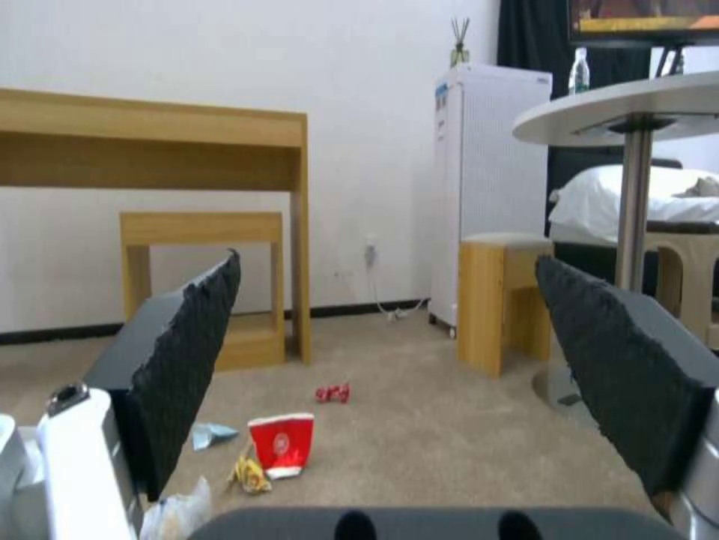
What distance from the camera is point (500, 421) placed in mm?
1134

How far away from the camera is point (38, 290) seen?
68.42 inches

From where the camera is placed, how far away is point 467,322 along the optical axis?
153.5cm

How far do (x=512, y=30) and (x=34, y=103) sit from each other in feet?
8.53

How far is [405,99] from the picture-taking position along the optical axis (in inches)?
89.75

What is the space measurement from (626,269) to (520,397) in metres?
0.47

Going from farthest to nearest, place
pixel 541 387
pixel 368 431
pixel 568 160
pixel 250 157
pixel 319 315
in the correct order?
1. pixel 568 160
2. pixel 319 315
3. pixel 250 157
4. pixel 541 387
5. pixel 368 431

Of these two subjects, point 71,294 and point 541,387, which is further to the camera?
point 71,294

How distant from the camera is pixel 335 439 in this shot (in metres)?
1.03

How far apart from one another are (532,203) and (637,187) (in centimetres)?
74.0

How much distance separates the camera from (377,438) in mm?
1041

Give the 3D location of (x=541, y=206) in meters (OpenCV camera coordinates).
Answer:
(0.961, -0.259, 1.905)

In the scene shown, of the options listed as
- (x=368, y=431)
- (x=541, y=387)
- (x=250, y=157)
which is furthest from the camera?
(x=250, y=157)

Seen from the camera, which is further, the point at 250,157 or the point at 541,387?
the point at 250,157

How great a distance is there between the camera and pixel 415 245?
2363 mm

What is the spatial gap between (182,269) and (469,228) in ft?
5.02

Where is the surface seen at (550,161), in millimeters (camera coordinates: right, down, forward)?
(1405, -609, 2639)

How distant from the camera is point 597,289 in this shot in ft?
0.33

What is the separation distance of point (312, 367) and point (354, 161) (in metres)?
1.09

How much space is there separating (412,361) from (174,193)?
55.30 inches

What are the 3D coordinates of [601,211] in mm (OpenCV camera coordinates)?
(1506, -284, 2233)

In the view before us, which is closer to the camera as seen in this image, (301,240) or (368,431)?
(368,431)

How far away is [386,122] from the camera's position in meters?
2.25
